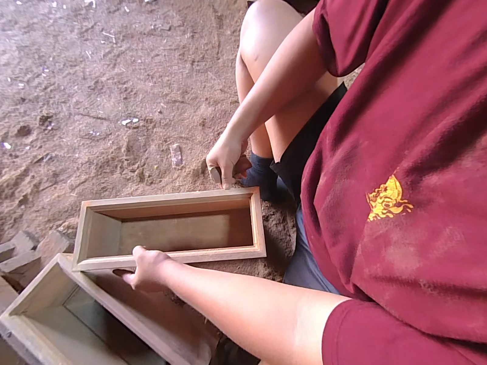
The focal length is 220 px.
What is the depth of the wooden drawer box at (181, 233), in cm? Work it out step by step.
Edges: (76, 236), (263, 221)
Real size: about 43.9 cm
Apparent size = sqrt((263 - 76)^2 + (236 - 221)^2) = 188 px
Depth = focal length * real size / apparent size = 220 * 43.9 / 188 = 51.4 cm
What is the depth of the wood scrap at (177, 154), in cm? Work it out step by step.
Edges: (174, 143), (178, 167)
Real size: about 9.2 cm
Apparent size = sqrt((178 - 174)^2 + (167 - 143)^2) = 24 px
Depth = focal length * real size / apparent size = 220 * 9.2 / 24 = 84.3 cm
